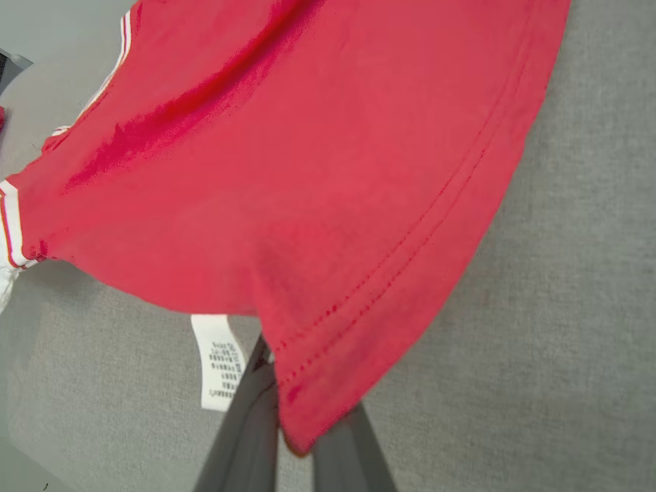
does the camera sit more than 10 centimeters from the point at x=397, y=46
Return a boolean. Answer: true
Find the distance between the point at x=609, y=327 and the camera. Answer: 16.2 centimeters
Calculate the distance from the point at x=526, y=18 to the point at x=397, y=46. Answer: 6.4 centimeters
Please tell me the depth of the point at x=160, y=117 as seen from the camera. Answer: 25.6 centimeters
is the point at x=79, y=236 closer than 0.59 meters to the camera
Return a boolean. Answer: true
